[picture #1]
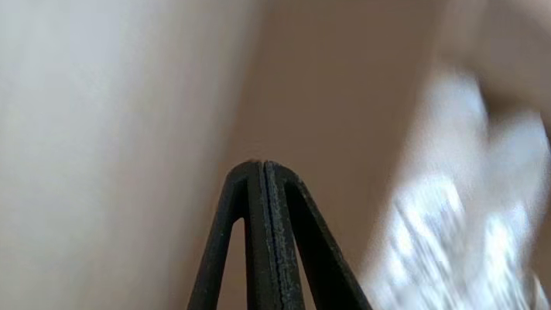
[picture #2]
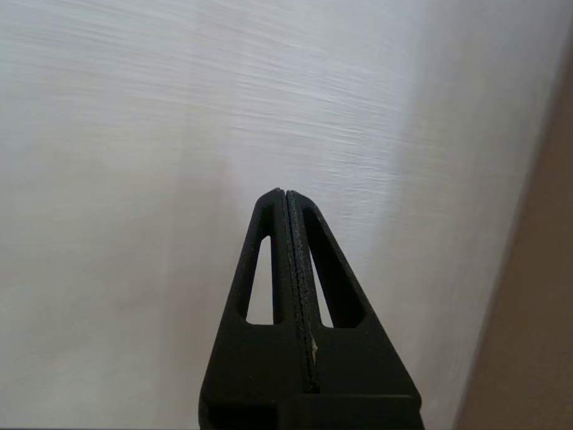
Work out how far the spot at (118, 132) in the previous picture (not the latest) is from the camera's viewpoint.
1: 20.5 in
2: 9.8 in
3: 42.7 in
2
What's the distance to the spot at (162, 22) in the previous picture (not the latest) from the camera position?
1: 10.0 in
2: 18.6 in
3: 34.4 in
1
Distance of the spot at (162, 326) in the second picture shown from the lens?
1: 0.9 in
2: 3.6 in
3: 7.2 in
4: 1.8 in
3
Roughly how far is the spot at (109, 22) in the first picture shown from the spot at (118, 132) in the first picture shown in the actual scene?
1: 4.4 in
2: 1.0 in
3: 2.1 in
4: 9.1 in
3
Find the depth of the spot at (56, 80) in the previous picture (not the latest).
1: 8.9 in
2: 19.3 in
1
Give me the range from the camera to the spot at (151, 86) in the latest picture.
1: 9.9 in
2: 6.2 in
2
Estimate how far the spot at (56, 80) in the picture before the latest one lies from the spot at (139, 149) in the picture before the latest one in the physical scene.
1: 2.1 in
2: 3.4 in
1
